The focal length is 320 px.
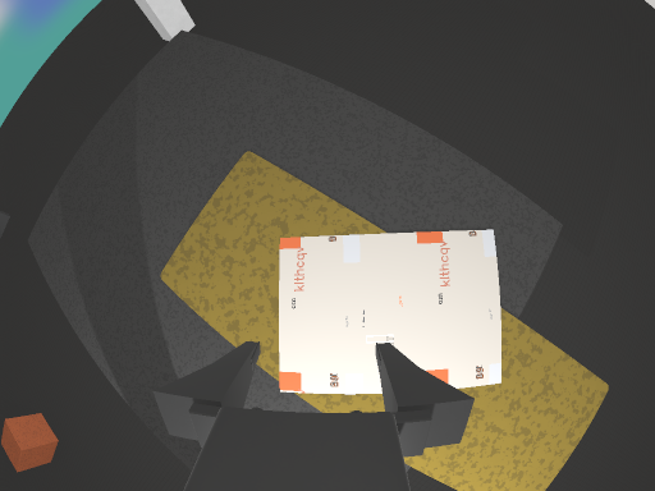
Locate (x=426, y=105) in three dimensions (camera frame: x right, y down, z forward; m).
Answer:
(0.477, -0.674, 1.363)

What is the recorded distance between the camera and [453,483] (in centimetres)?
32.3

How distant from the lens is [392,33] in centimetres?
149.7

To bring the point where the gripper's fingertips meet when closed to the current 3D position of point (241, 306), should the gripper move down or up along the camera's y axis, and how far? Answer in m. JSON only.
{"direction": "down", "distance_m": 0.028}

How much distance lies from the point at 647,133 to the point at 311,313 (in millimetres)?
2333

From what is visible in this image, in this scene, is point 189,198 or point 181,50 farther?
point 181,50

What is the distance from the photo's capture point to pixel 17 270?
1.553 metres

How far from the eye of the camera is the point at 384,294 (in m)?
0.396

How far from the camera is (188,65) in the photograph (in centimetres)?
54.6

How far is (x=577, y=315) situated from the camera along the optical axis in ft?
3.479

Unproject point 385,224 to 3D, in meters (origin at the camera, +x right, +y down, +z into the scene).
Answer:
(0.078, -0.028, 0.418)

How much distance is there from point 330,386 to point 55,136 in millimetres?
2822

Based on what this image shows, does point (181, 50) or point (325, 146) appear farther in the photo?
point (181, 50)

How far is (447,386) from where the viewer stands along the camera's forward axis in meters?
0.111

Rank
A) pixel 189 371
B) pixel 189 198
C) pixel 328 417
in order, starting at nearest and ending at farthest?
pixel 328 417 < pixel 189 371 < pixel 189 198

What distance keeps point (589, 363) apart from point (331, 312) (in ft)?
4.555

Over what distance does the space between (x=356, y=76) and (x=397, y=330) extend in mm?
1448

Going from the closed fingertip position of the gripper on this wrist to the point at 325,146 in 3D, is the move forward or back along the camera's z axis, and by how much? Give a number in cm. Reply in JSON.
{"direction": "forward", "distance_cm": 29.0}

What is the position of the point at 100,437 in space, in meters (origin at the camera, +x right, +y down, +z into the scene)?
(-1.276, 1.082, 1.210)

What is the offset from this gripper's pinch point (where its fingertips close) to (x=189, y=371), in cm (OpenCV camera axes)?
(-19.7, 12.9, 24.3)

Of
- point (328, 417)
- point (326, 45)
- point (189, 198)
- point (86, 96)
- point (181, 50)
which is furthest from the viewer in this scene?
point (86, 96)

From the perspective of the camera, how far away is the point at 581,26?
138.5cm

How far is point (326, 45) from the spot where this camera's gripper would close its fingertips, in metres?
1.806

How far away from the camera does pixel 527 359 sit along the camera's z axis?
1.144 feet

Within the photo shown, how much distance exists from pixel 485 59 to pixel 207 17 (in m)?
1.904

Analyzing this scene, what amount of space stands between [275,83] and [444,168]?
0.320m

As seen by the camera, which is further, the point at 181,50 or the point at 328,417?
the point at 181,50
